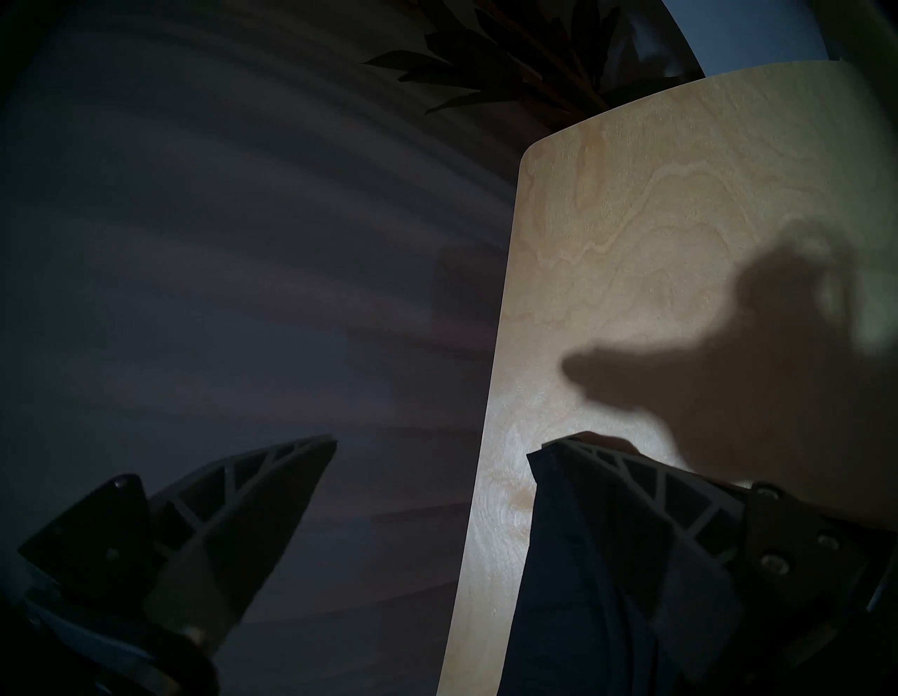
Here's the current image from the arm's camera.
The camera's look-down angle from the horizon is 39 degrees.
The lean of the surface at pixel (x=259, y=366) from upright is 0 degrees.
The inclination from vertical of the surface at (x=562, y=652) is 88 degrees.
